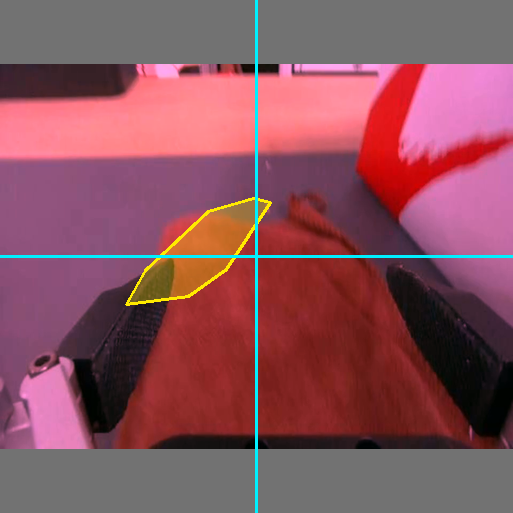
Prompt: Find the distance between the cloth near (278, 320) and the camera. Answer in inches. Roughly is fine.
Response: Roughly 6 inches from the viewpoint.

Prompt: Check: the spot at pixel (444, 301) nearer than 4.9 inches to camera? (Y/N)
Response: Y

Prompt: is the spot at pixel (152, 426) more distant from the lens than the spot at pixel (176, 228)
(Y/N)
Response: N

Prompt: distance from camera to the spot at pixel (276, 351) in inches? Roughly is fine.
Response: 6 inches, roughly.

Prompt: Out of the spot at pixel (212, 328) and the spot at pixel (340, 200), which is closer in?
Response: The spot at pixel (212, 328) is closer.

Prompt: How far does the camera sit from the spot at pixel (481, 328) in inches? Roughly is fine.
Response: The camera is 3 inches from the spot at pixel (481, 328).

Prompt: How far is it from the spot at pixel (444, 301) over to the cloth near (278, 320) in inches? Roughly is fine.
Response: My estimate is 4 inches.

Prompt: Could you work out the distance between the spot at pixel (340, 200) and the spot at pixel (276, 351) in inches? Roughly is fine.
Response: Around 6 inches.

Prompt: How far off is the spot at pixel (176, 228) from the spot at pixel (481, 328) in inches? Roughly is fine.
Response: I get 7 inches.

